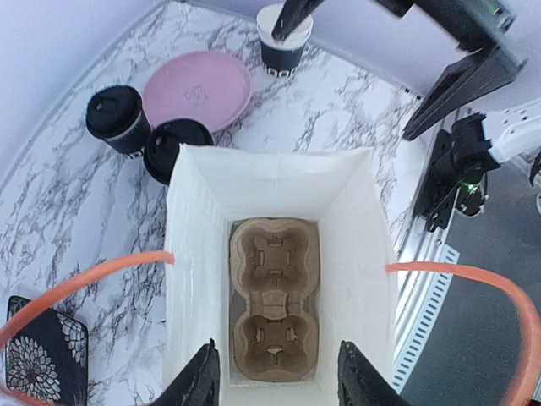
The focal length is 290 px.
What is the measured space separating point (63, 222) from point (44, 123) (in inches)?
9.83

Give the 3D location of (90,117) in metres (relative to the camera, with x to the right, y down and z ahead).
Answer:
(-0.256, -0.125, 0.324)

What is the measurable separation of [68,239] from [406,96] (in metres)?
0.687

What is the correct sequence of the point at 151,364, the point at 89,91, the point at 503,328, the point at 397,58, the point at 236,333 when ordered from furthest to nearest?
the point at 397,58
the point at 89,91
the point at 503,328
the point at 151,364
the point at 236,333

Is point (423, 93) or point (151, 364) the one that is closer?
point (151, 364)

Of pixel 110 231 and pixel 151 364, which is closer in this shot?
pixel 151 364

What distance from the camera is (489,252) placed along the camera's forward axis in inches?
16.92

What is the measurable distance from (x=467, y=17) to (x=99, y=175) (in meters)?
0.522

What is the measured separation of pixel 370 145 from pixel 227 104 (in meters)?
0.257

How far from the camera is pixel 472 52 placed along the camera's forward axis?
0.131 m

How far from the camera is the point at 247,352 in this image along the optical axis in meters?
0.331

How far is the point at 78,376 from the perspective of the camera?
324 millimetres

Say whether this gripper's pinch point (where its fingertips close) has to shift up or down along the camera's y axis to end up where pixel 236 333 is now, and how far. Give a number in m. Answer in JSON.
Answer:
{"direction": "down", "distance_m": 0.101}

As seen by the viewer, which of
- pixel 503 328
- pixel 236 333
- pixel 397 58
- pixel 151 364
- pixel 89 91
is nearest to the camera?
pixel 236 333

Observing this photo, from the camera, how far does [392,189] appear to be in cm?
44.7

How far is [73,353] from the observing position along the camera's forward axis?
335mm

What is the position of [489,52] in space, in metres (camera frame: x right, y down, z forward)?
(0.114, -0.084, 0.107)

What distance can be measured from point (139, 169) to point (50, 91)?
1.064 ft

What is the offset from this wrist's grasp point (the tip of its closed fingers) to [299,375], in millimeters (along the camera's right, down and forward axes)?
(29, 158, 228)

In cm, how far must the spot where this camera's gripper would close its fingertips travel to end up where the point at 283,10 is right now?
16.7

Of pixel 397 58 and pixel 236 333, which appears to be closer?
pixel 236 333

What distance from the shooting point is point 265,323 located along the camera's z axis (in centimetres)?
36.0

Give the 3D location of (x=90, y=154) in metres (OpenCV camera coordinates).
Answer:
(-0.338, -0.099, 0.438)

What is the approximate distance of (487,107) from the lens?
475 mm

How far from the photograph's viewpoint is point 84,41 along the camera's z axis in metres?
0.457

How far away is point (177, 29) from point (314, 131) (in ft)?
1.314

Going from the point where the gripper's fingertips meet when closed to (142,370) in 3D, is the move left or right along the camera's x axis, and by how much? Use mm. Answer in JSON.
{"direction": "left", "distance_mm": 201}
